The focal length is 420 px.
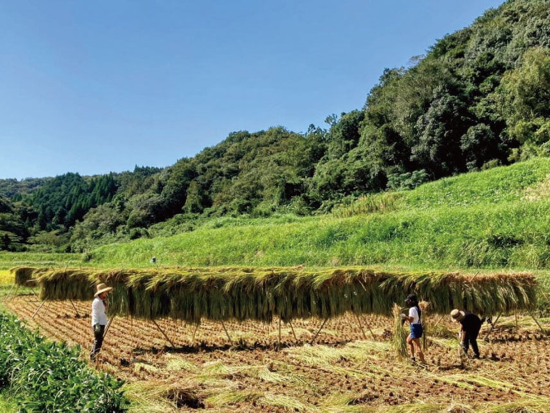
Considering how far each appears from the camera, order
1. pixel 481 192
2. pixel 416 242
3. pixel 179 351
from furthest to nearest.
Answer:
pixel 481 192 > pixel 416 242 > pixel 179 351

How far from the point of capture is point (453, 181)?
2449 cm

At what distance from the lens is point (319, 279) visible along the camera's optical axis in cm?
948

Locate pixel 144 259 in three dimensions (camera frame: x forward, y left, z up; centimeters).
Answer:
(3259, 1012, -414)

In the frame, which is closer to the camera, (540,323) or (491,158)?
(540,323)

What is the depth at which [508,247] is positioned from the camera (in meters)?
14.8

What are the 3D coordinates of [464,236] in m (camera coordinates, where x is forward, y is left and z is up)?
(16.60, -7.59, -1.22)

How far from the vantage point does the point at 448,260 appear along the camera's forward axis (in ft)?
52.3

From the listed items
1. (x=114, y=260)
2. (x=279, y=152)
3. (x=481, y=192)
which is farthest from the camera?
(x=279, y=152)

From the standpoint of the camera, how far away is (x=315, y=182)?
42.2 metres

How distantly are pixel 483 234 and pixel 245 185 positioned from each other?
140 feet

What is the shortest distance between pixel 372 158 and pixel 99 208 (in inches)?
2232

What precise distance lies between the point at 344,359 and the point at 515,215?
12064mm

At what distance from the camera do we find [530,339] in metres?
9.27

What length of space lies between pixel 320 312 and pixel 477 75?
35.7 metres

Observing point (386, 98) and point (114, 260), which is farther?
point (386, 98)

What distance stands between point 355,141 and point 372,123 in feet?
26.8

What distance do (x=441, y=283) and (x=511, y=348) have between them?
1.86 m

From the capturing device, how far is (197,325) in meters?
9.69

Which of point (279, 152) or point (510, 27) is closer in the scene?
point (510, 27)

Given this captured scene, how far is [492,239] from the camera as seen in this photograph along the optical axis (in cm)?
1541

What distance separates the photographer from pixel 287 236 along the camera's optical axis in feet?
78.9

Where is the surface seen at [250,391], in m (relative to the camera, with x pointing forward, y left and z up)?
(5.84, 0.35, -2.59)
